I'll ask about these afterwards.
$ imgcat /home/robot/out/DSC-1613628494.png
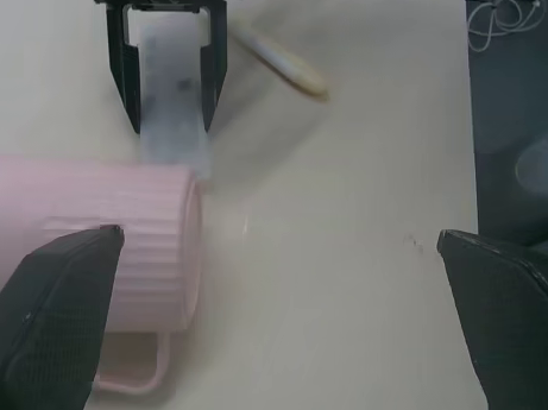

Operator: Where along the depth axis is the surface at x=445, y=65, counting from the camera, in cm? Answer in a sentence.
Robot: That's 34.4 centimeters.
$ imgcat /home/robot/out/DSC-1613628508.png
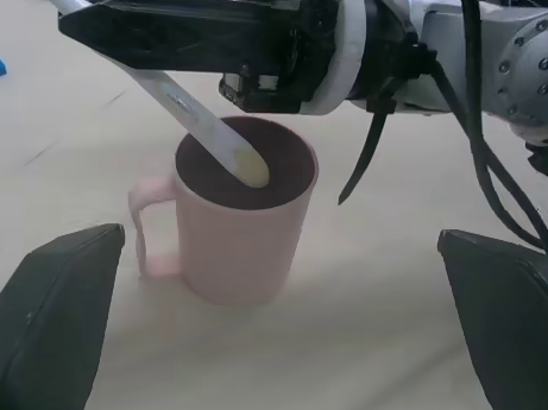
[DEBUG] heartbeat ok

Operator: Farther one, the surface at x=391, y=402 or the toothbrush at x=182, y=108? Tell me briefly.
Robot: Looks like the surface at x=391, y=402.
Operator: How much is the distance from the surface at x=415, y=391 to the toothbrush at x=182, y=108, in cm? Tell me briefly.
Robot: Somewhere around 21.9 centimeters.
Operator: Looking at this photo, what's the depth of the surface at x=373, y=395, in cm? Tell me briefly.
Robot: 28.3 centimeters or so.
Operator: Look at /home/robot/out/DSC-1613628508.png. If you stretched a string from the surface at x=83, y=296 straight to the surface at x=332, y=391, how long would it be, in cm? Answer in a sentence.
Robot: I get 23.6 centimeters.
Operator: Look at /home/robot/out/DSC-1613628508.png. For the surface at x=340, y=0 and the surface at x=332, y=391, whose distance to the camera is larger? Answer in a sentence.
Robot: The farther one is the surface at x=332, y=391.
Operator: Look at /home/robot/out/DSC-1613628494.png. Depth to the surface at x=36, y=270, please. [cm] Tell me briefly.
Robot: Looks like 7.1 centimeters.
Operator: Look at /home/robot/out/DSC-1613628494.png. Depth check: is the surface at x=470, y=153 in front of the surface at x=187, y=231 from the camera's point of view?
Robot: no
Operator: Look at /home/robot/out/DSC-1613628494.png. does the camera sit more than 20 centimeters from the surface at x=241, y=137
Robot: yes
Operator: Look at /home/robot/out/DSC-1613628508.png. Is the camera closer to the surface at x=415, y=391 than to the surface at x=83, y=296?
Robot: no
